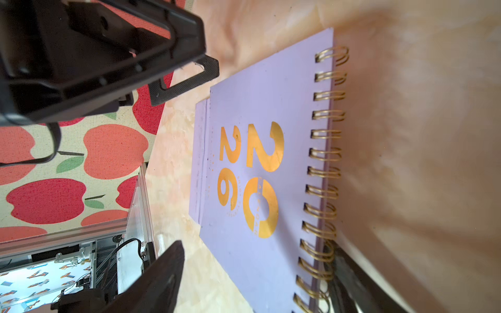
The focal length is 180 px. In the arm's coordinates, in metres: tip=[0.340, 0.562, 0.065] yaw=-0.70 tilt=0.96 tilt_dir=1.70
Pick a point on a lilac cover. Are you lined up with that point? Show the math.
Lilac cover: pixel (267, 94)
Spot straight below the gripper: (267, 245)
Gap right in the picture ≈ 0.000 m
Gap up in the picture ≈ 0.087 m
Picture right, in the arm's axes = (cos(yaw), sin(yaw)) = (cos(-0.70), sin(-0.70)) = (0.765, -0.644)
Picture up, in the arm's axes = (-sin(yaw), cos(yaw)) = (0.644, 0.765)
Move = gap right × picture right + gap up × picture up = 0.000 × (0.765, -0.644) + 0.087 × (0.644, 0.765) = (0.056, 0.067) m
Target = tip + move = (0.340, 0.562) + (0.056, 0.067) = (0.396, 0.629) m
Length of the move = √(0.056² + 0.067²) = 0.087 m
Lined up (within 0.02 m)? 0.087 ≥ 0.02, so no
